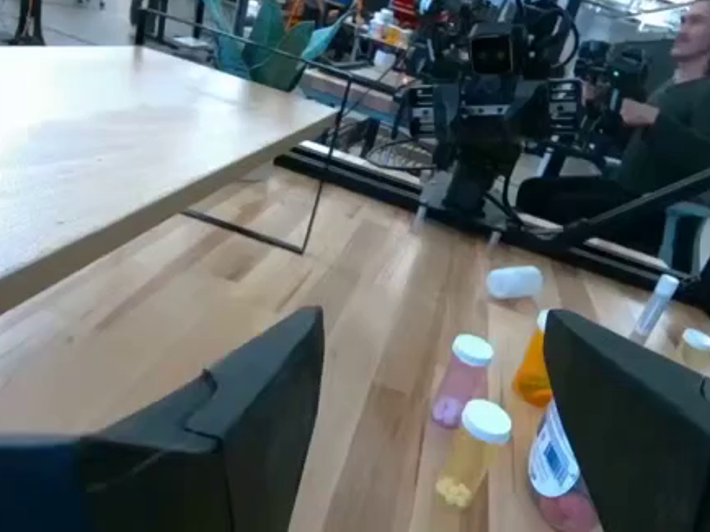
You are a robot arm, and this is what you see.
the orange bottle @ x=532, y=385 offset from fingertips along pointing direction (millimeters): 258
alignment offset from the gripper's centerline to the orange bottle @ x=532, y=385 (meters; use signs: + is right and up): [+0.097, -0.194]
